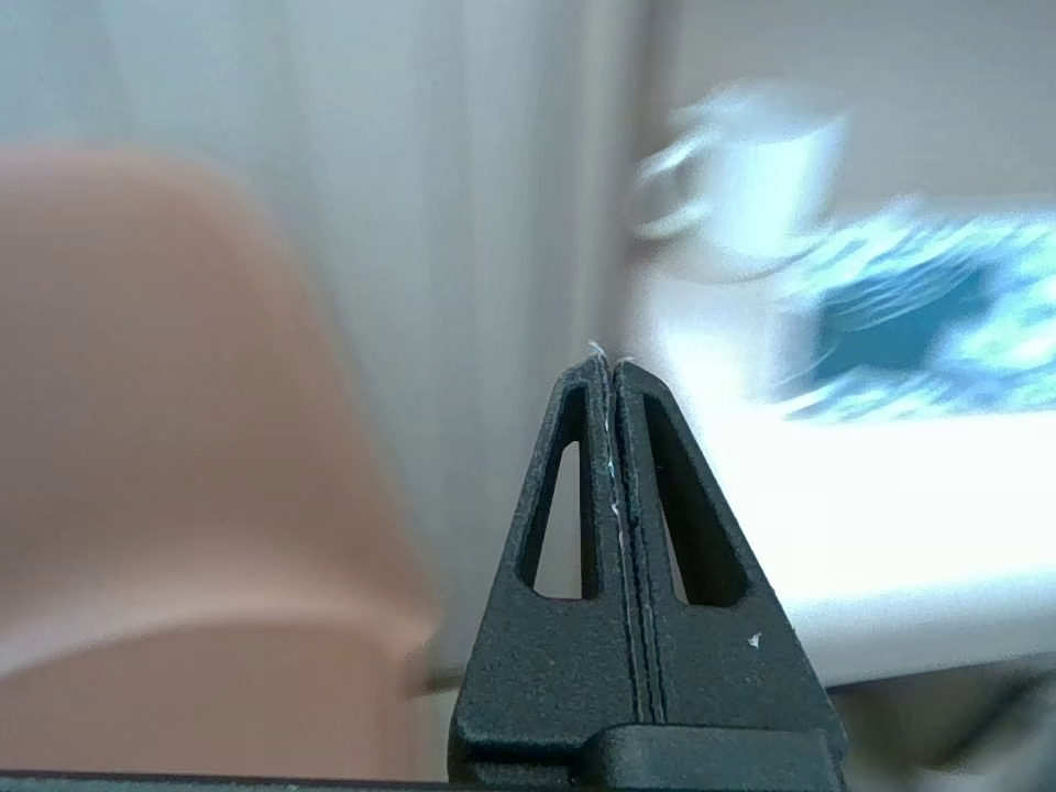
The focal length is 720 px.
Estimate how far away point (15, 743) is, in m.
0.580
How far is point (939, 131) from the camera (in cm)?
55.6
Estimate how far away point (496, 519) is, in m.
0.831
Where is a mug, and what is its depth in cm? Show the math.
Position in the image: (752, 152)
Endpoints: (654, 155), (826, 200)
Apparent span = √((826 − 654)² + (200 − 155)²) = 178 px
Physical span ≈ 11.1 cm
Distance = focal length × physical span / apparent span = 720 × 11.1 / 178 = 44.9 cm
